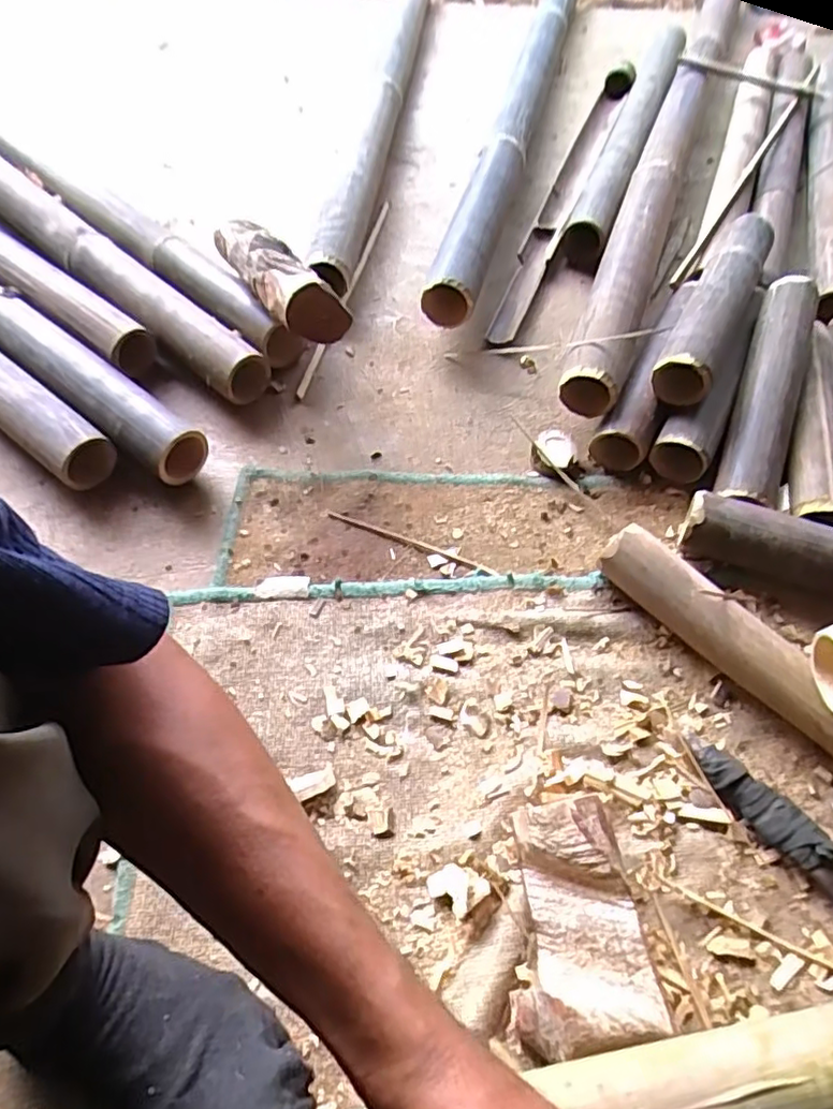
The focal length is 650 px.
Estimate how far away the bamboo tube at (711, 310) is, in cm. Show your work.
Edges: (759, 214), (668, 406)
Real size ≈ 22.7 cm
Apparent size = sqrt((759 - 668)^2 + (406 - 214)^2) = 212 px
Distance = focal length * real size / apparent size = 650 * 22.7 / 212 = 69.6 cm
